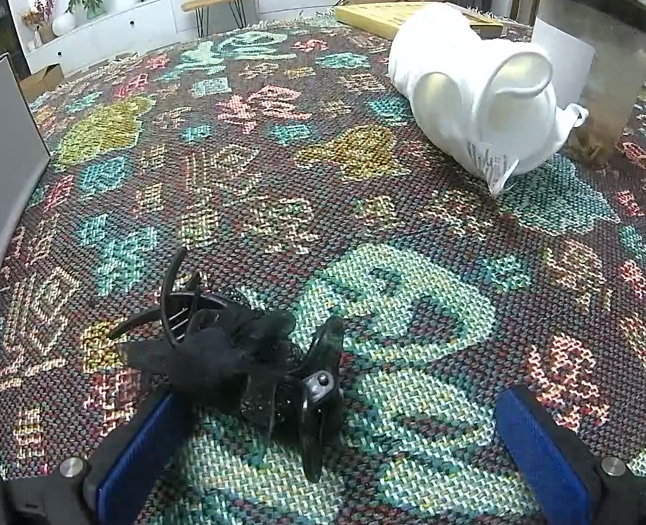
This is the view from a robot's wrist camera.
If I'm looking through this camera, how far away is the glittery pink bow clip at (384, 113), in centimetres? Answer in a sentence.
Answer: I don't see a glittery pink bow clip.
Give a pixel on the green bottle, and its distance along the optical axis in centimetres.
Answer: I don't see any green bottle in this image.
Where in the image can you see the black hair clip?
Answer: (241, 359)
